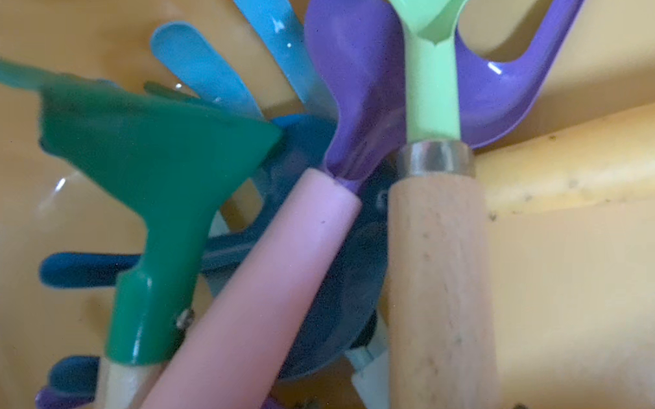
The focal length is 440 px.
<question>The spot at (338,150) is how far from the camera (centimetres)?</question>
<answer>Approx. 11 centimetres</answer>
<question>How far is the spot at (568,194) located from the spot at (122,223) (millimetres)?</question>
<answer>Approx. 137 millimetres</answer>
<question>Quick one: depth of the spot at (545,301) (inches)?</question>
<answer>Approx. 5 inches</answer>
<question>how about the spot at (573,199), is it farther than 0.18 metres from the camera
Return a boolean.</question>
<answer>False</answer>
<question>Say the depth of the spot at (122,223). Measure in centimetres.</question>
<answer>Approx. 15 centimetres</answer>
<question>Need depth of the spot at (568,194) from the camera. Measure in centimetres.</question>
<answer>Approx. 11 centimetres</answer>
